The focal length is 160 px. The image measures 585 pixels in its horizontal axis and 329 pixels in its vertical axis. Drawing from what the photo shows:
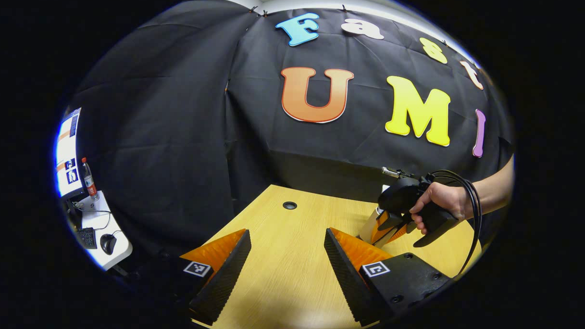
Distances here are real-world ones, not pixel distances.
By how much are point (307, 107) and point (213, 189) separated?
0.63 metres

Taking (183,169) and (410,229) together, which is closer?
(410,229)

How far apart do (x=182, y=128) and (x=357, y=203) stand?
866 mm

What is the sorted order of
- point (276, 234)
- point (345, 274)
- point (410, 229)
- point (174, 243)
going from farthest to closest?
point (174, 243) > point (276, 234) > point (410, 229) > point (345, 274)

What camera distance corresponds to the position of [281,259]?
0.32 metres

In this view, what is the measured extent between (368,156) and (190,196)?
83.8 cm

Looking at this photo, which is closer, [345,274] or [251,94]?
[345,274]

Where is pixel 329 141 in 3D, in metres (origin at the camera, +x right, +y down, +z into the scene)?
(0.159, -0.114, 0.640)

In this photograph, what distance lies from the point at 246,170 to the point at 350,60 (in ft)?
2.65

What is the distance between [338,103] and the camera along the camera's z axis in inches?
23.08

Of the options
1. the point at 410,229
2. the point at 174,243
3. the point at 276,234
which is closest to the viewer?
the point at 410,229

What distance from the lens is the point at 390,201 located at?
0.26 m

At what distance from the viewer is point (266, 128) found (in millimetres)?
684

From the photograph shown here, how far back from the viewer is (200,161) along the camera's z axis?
0.61 metres

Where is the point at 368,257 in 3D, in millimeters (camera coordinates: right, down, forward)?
(55, 75, 81)

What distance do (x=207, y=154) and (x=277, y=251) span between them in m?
0.56

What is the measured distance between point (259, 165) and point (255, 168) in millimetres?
30

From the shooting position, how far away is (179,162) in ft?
1.75

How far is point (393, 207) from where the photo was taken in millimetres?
264

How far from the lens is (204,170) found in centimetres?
63.8

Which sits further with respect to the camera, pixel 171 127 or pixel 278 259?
pixel 171 127

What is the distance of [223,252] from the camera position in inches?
3.63

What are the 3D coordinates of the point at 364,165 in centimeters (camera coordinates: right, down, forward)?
(31.4, 0.2, 62.5)
